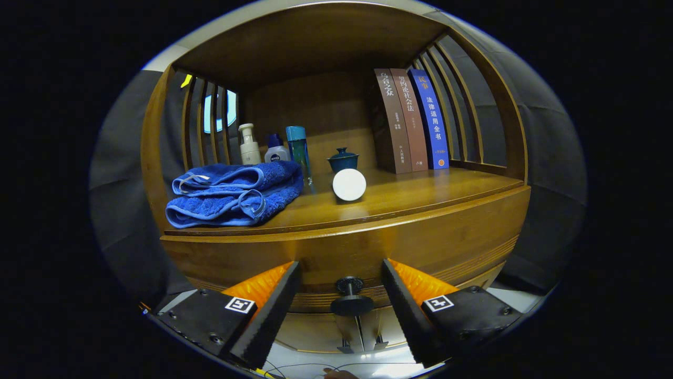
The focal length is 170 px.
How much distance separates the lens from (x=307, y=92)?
0.407 m

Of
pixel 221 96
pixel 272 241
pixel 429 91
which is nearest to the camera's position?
pixel 272 241

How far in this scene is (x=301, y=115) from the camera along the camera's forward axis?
1.402 feet

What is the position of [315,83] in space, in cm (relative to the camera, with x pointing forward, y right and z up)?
(39.8, -7.4, 38.1)

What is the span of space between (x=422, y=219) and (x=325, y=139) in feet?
1.286

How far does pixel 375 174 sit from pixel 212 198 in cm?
29.1

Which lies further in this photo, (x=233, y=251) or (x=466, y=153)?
(x=466, y=153)

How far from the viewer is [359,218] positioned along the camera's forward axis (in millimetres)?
143

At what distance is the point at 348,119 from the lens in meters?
0.432

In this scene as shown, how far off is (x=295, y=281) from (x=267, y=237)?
5.1 centimetres

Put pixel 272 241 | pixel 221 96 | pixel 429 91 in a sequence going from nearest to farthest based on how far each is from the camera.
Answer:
pixel 272 241 → pixel 429 91 → pixel 221 96

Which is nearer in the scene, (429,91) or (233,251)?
(233,251)

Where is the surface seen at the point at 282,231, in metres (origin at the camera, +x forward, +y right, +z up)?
(0.143, -0.051, -0.036)

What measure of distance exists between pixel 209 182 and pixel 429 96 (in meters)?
0.427

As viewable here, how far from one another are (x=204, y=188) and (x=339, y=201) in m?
0.174

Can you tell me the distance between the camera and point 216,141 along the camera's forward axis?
30.0 centimetres

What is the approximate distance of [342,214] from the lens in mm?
157

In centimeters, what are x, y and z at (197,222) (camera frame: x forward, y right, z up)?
(15.1, -17.1, -3.5)

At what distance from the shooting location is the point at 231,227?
0.495ft

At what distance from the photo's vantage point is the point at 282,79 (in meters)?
0.378

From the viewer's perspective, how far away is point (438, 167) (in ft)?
0.997

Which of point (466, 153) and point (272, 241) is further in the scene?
point (466, 153)

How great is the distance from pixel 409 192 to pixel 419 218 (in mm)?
67
